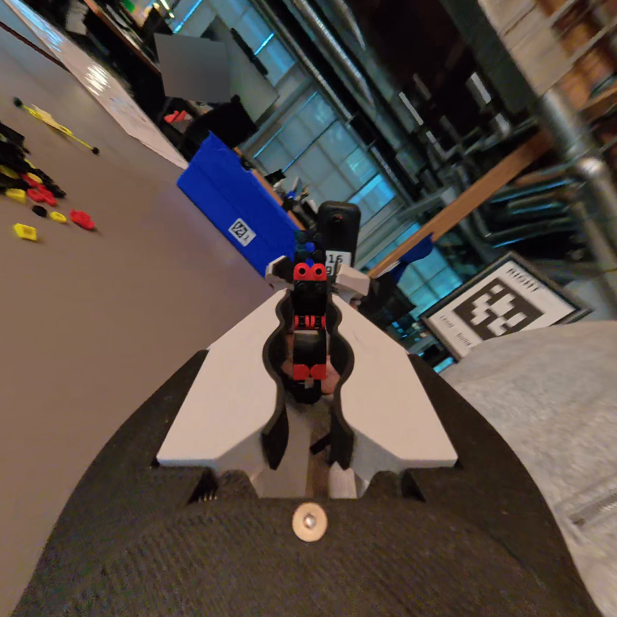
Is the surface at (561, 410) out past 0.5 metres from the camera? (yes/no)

No

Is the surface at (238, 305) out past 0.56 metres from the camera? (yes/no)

No

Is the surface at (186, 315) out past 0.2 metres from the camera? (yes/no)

Yes

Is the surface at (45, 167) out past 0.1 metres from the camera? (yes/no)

Yes

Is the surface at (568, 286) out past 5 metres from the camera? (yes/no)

No

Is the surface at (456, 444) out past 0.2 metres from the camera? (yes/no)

No

